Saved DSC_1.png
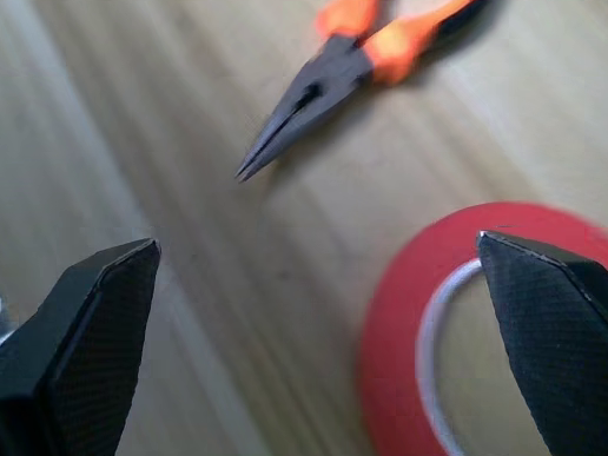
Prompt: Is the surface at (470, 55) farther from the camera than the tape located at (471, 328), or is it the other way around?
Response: surface at (470, 55)

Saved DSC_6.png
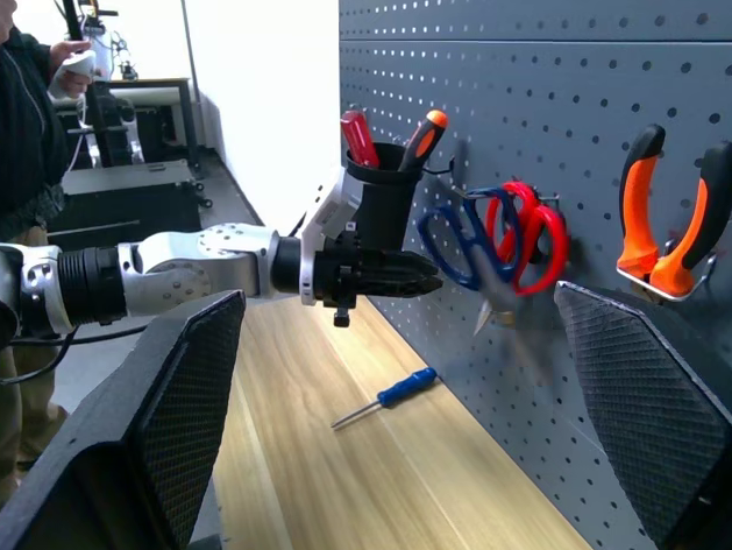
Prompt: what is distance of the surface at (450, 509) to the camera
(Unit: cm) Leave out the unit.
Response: 42.4

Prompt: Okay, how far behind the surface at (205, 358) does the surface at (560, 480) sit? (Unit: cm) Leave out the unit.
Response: 34.8

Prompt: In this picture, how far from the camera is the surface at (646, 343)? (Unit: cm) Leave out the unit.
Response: 7.4

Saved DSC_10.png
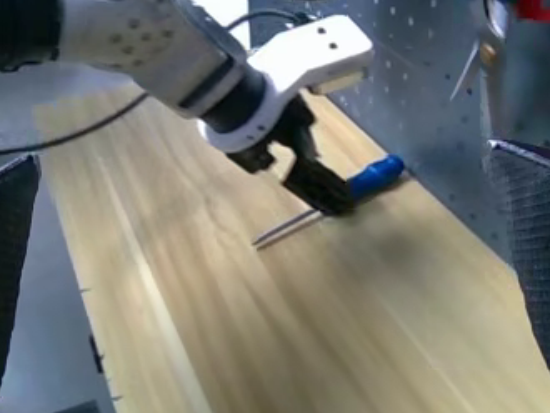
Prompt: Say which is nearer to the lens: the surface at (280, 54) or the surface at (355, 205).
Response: surface at (280, 54)

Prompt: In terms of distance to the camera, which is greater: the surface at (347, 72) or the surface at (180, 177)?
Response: surface at (180, 177)

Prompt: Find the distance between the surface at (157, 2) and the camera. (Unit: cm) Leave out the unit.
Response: 34.3

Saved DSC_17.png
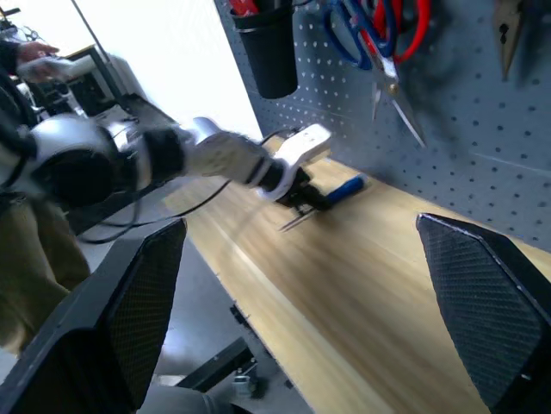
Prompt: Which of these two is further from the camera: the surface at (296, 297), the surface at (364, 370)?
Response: surface at (296, 297)

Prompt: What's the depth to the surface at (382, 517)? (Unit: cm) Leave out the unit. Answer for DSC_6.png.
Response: 41.8

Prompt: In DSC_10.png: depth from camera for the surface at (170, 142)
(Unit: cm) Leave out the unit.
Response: 62.4

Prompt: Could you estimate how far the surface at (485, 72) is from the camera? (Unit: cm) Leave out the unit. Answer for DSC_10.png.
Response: 43.3

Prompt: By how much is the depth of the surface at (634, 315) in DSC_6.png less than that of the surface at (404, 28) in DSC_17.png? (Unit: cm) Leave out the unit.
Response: 25.6

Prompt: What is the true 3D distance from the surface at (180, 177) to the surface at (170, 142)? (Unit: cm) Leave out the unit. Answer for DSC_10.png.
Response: 5.4

